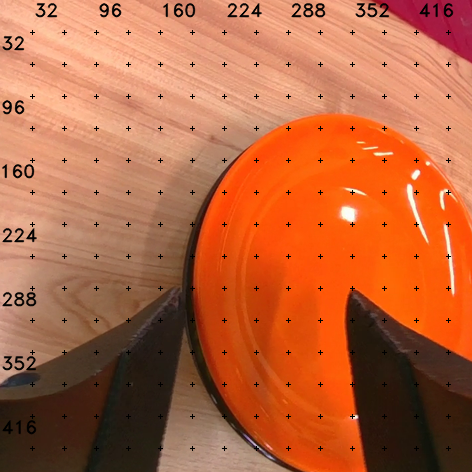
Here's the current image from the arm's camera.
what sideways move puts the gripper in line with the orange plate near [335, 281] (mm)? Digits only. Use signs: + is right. 32
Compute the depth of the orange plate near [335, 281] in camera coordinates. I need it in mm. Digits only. 196
